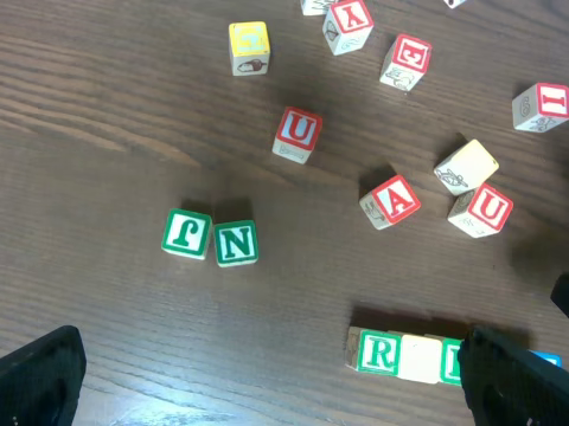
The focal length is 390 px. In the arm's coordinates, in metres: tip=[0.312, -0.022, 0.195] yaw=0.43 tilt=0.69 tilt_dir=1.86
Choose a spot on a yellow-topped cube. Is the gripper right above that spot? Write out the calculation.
Yellow-topped cube: pixel (248, 42)
Going straight down, the gripper lands at: (236, 318)
Error right in the picture ≈ 0.003 m
Error up in the picture ≈ 0.214 m
Picture right, in the arm's axes = (cos(yaw), sin(yaw)) = (cos(0.43), sin(0.43)) = (0.909, 0.417)
Picture up, in the arm's axes = (-sin(yaw), cos(yaw)) = (-0.417, 0.909)
Move = error right × picture right + error up × picture up = 0.003 × (0.909, 0.417) + 0.214 × (-0.417, 0.909) = (-0.087, 0.196) m
Target = tip + move = (0.312, -0.022) + (-0.087, 0.196) = (0.225, 0.174) m
Distance to move = √((-0.087)² + 0.196²) = 0.214 m
Lined up (within 0.02 m)? 0.214 ≥ 0.02, so no
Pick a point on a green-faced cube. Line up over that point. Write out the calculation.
Green-faced cube: pixel (187, 226)
Going straight down, the gripper lands at: (236, 318)
Error right in the picture ≈ -0.037 m
Error up in the picture ≈ 0.064 m
Picture right, in the arm's axes = (cos(yaw), sin(yaw)) = (cos(0.43), sin(0.43)) = (0.909, 0.417)
Picture up, in the arm's axes = (-sin(yaw), cos(yaw)) = (-0.417, 0.909)
Move = error right × picture right + error up × picture up = -0.037 × (0.909, 0.417) + 0.064 × (-0.417, 0.909) = (-0.060, 0.043) m
Target = tip + move = (0.312, -0.022) + (-0.060, 0.043) = (0.252, 0.021) m
Distance to move = √((-0.060)² + 0.043²) = 0.074 m
Already lined up (within 0.02 m)? 0.074 ≥ 0.02, so no
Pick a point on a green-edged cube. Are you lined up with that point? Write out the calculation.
Green-edged cube: pixel (372, 356)
Going straight down, the gripper lands at: (236, 318)
Error right in the picture ≈ 0.094 m
Error up in the picture ≈ -0.025 m
Picture right, in the arm's axes = (cos(yaw), sin(yaw)) = (cos(0.43), sin(0.43)) = (0.909, 0.417)
Picture up, in the arm's axes = (-sin(yaw), cos(yaw)) = (-0.417, 0.909)
Move = error right × picture right + error up × picture up = 0.094 × (0.909, 0.417) + (-0.025) × (-0.417, 0.909) = (0.096, 0.016) m
Target = tip + move = (0.312, -0.022) + (0.096, 0.016) = (0.408, -0.006) m
Distance to move = √(0.096² + 0.016²) = 0.097 m
Lined up (within 0.02 m)? 0.097 ≥ 0.02, so no
